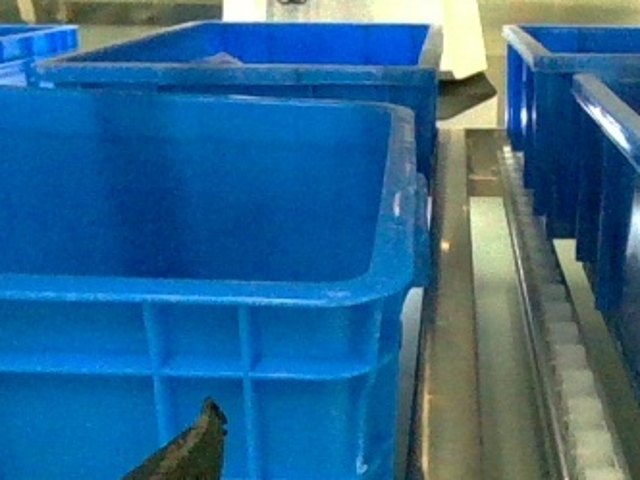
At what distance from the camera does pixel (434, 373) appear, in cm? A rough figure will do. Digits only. 46
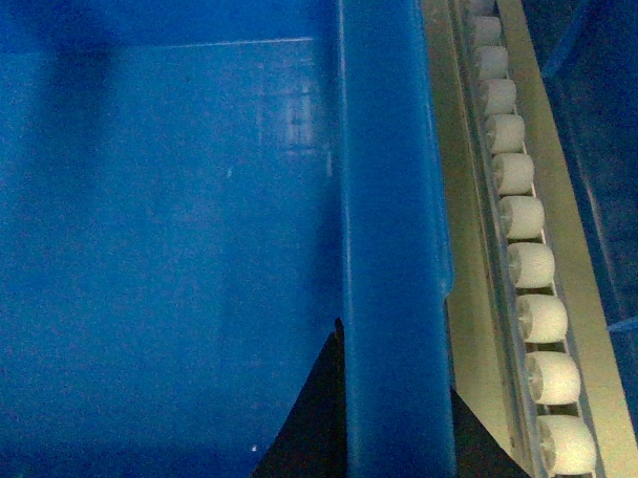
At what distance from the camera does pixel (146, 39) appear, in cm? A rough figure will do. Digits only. 29
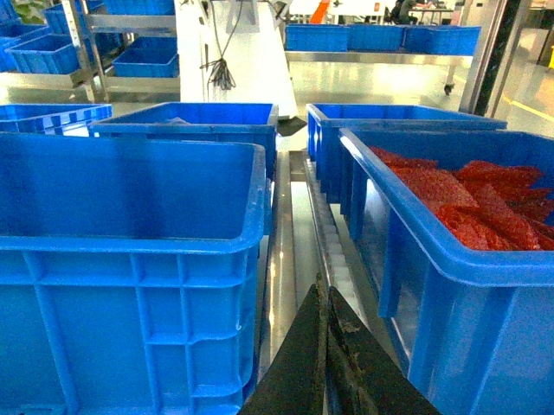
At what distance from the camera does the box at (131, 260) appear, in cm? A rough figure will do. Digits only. 21
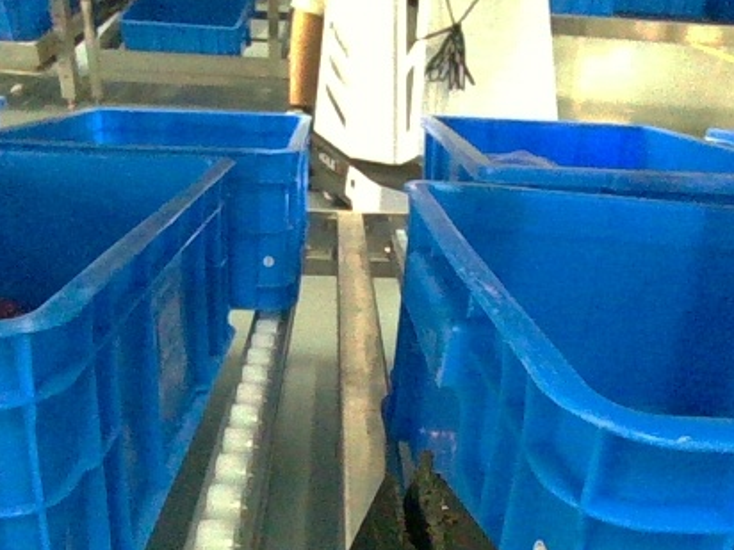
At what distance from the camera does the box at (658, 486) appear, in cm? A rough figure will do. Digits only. 19
